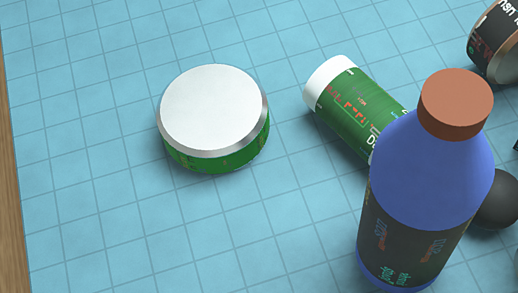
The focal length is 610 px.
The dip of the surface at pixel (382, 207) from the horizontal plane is 89°.
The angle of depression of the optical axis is 60°.
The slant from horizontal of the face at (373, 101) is 5°.
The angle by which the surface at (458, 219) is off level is 90°.
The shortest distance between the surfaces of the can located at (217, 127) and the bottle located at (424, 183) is 0.096 metres.
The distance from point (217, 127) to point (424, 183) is 0.196 metres.
